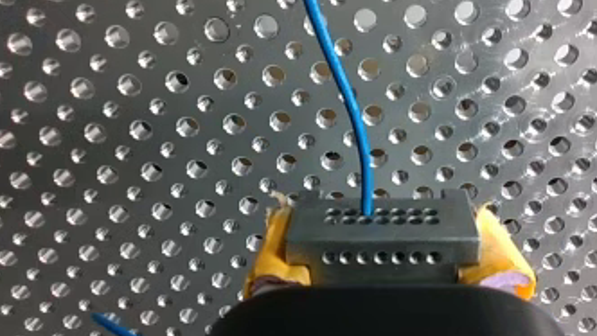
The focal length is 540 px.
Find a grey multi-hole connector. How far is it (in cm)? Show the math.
Pixel: (405, 245)
Opposite edges: (286, 237), (477, 237)
Span in pixels = 477 - 286 = 191 px
Real span: about 4.2 cm
Depth = focal length * real span / span in pixels = 540 * 4.2 / 191 = 11.9 cm
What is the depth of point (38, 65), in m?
0.224
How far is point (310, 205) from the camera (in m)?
0.129
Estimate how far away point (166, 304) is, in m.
0.274
